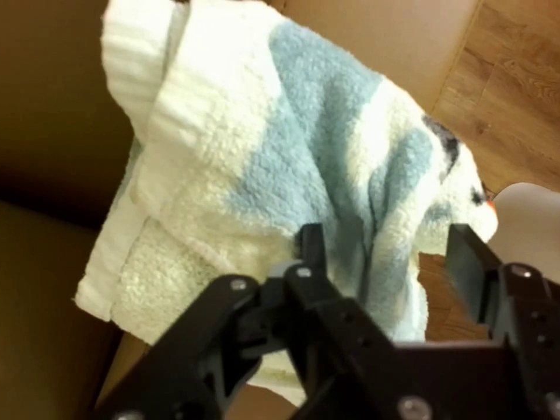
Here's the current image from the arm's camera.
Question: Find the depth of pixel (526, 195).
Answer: roughly 96.7 centimetres

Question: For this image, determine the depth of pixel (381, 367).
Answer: roughly 7.8 centimetres

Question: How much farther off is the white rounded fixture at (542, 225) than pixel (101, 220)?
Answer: roughly 39.4 centimetres

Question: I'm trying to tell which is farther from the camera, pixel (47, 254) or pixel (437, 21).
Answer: pixel (47, 254)

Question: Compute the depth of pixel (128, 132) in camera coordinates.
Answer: roughly 41.2 centimetres

